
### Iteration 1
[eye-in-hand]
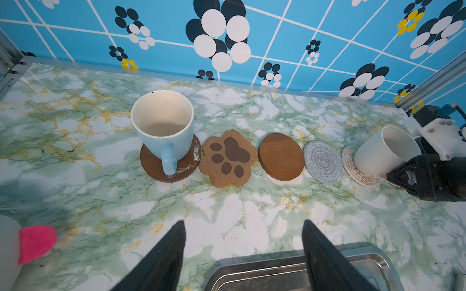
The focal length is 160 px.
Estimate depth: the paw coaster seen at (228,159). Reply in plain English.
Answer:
Roughly 35.2cm from the viewpoint.

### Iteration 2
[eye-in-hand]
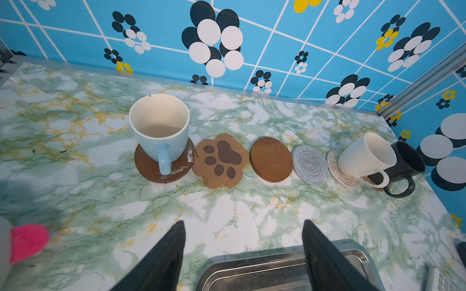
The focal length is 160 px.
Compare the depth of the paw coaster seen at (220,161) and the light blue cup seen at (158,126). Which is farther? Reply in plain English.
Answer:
Looks like the paw coaster.

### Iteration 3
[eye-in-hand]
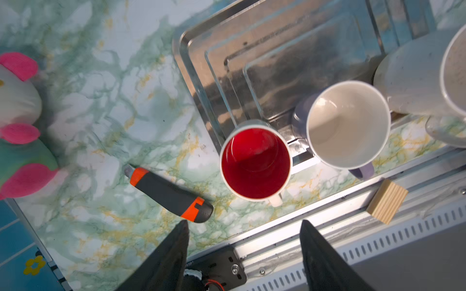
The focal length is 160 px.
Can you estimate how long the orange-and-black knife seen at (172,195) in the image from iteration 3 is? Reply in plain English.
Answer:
Probably 16.6cm.
